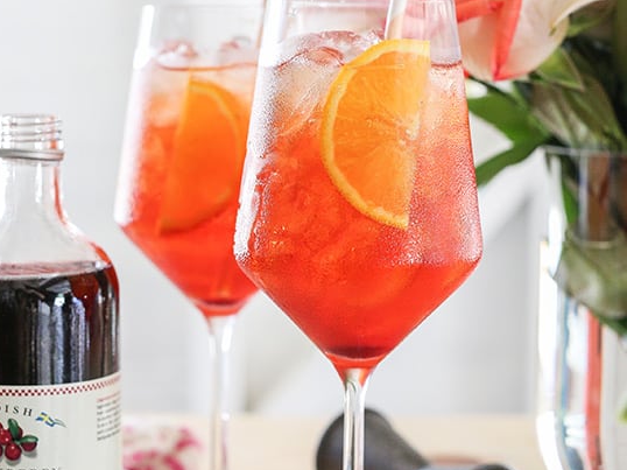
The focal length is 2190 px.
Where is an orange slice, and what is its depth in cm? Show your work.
Location: (377, 127)
Endpoints: (367, 216), (386, 41)
Apparent size = √((386 − 367)² + (216 − 41)²) = 176 px
Real size ≈ 6.0 cm
Distance = focal length × real size ÷ apparent size = 2190 × 6.0 ÷ 176 = 74.7 cm
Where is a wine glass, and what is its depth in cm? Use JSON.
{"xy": [356, 258], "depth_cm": 75.1}
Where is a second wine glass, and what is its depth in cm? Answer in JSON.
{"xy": [199, 248], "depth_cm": 92.2}
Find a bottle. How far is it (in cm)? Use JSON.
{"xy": [30, 408], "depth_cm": 77.2}
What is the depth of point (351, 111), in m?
0.75
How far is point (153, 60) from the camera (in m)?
0.93
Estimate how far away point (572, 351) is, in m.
0.94
